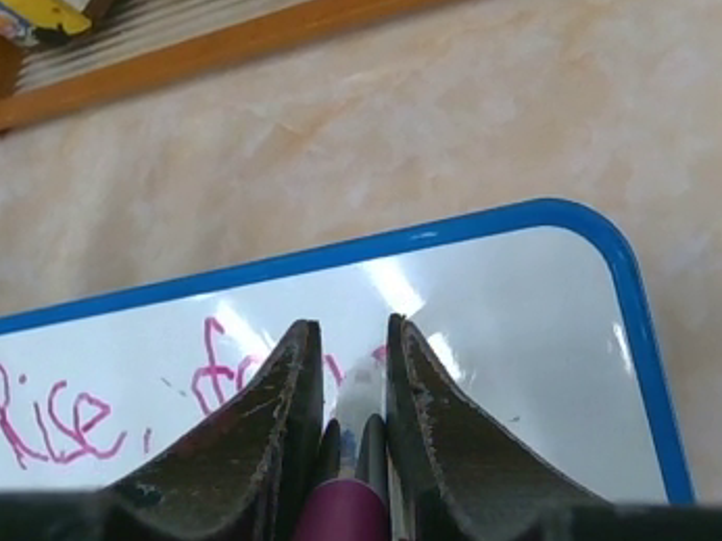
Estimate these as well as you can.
Which object lies further away from the lens, point 489,176 or point 101,372?
point 489,176
how far away is point 159,199 from the camera in this shot
Answer in cm.
49.0
depth of point 616,109
Answer in cm.
35.6
Where along the depth axis is point 97,118, counting from the camera? Answer in cm.
55.0
What is the depth value of point 147,491? Answer in cm.
7.7
Can you estimate how far point 159,199 is from point 581,222? Answer in cm.
34.7
Point 581,222 is how far from the camera? Answer in cm.
19.0
